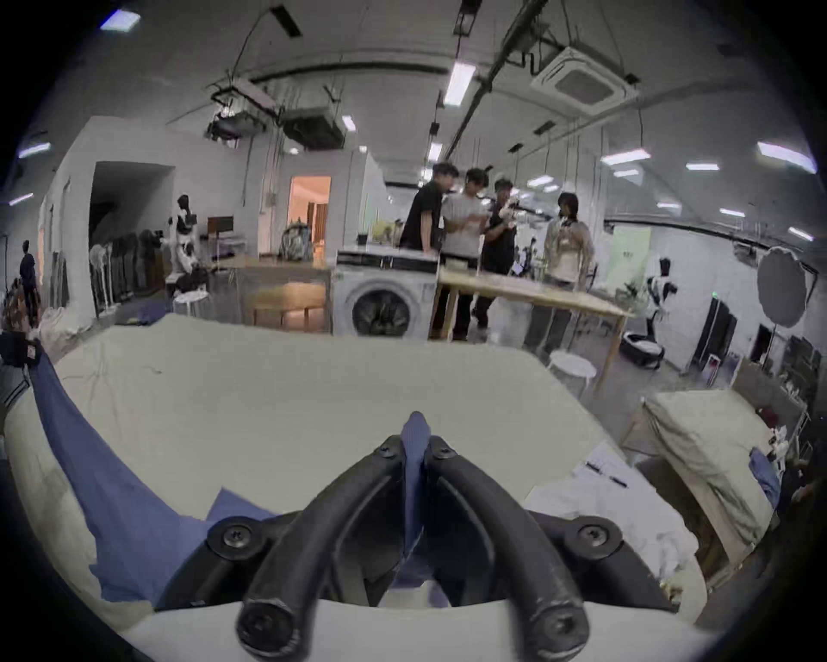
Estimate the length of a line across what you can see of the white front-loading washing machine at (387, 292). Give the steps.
Actual size ≈ 58.8 cm
Opposite edges: (332, 289), (434, 295)
Apparent size = √((434 − 332)² + (295 − 289)²) = 102 px
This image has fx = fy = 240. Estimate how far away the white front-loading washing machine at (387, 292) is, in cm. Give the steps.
Depth = focal length × actual size / apparent size = 240 × 58.8 / 102 = 138.4 cm
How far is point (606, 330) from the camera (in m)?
3.678
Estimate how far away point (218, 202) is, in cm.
387.6
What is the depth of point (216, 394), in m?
0.471
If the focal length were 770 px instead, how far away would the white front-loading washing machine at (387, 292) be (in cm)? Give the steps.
Depth = focal length × actual size / apparent size = 770 × 58.8 / 102 = 443.9 cm
